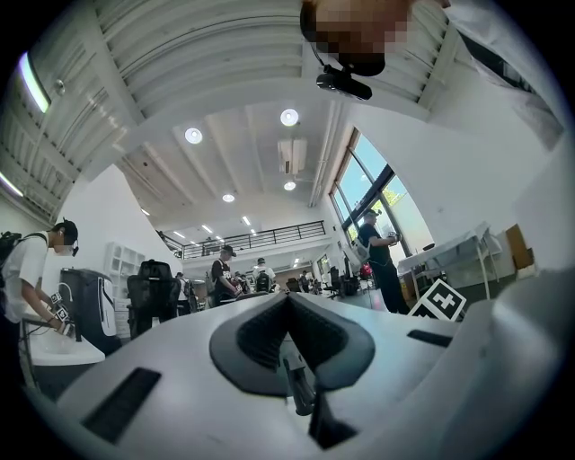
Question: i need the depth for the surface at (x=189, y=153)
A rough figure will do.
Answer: roughly 175 in

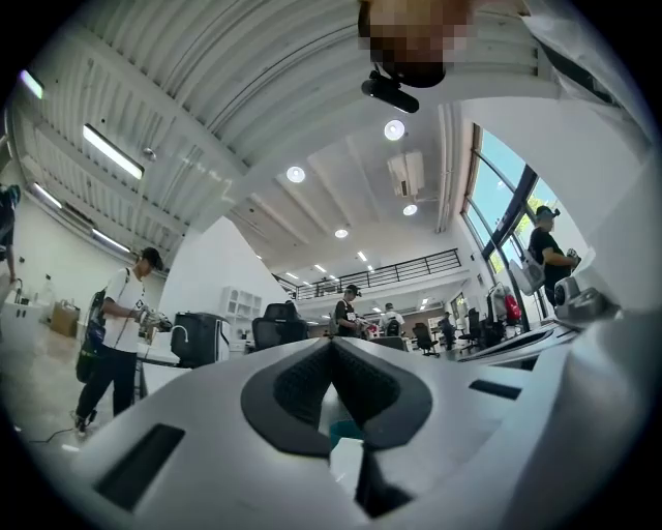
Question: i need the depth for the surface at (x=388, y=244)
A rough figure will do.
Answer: roughly 270 in

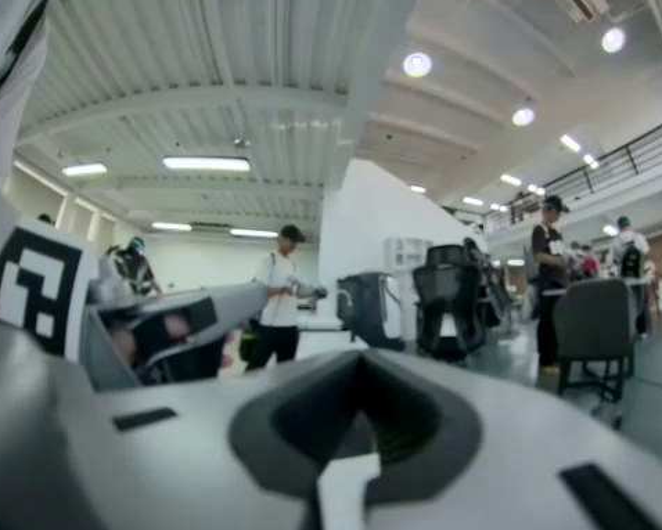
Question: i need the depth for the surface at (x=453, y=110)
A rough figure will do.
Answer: roughly 180 in

